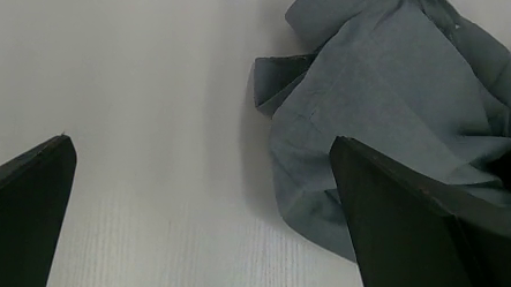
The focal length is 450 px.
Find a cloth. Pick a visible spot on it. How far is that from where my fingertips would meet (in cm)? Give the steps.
Where the fingertips would meet: at (204, 150), depth ≈ 14.9 cm
Cloth: at (399, 75), depth ≈ 36.7 cm
Ahead = object depth − fingertip depth = 36.7 − 14.9 = 21.8 cm
Right of the fingertips ≈ 15.7 cm
Down from the fingertips ≈ -3.3 cm
Total distance = √(ahead² + right² + down²) = √(21.8² + 15.7² + (-3.3)²) = 27.1 cm
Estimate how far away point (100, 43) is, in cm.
44.6
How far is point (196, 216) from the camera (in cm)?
40.9
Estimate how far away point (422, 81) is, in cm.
37.2
